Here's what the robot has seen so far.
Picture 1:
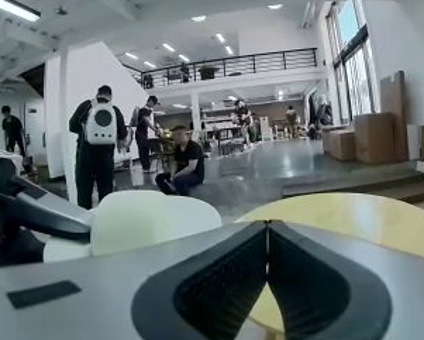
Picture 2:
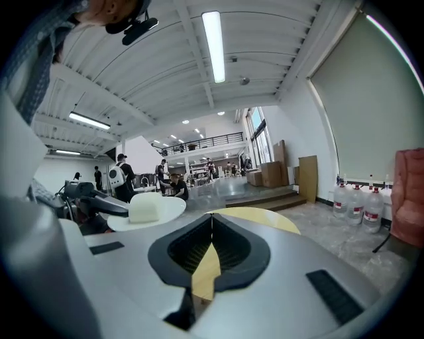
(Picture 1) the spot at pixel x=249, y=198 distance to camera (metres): 2.81
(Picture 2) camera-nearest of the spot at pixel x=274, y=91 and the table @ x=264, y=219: table @ x=264, y=219
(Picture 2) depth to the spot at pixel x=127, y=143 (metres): 3.23
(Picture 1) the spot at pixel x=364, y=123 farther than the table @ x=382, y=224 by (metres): 1.91
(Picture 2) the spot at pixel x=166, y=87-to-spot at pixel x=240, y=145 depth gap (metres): 3.29
